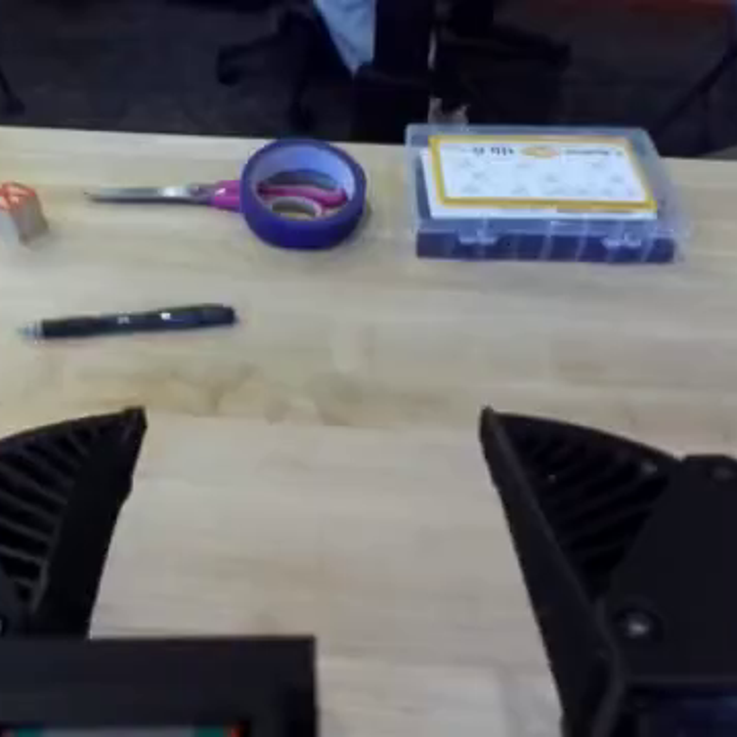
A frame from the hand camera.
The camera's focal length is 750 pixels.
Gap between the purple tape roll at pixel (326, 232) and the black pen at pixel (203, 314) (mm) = 74 mm
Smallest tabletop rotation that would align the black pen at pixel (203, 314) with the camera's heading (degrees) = 76°
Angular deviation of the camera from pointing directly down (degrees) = 41°
